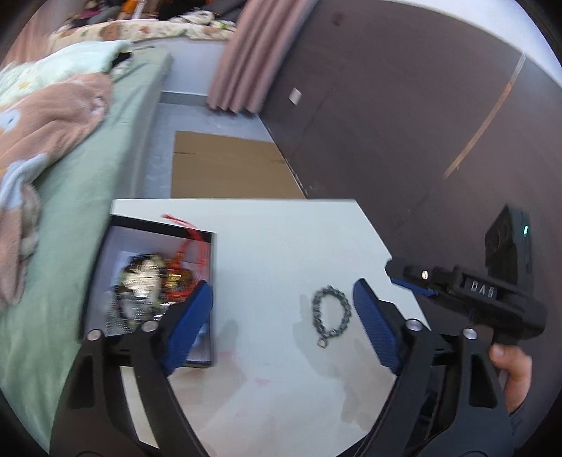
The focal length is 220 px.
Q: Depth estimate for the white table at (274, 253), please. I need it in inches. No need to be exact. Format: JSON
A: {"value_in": 11}
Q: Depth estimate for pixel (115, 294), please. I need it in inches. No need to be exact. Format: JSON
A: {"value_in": 6}
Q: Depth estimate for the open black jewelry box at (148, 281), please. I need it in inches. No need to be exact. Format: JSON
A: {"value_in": 7}
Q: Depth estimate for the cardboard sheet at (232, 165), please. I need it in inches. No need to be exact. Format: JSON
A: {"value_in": 44}
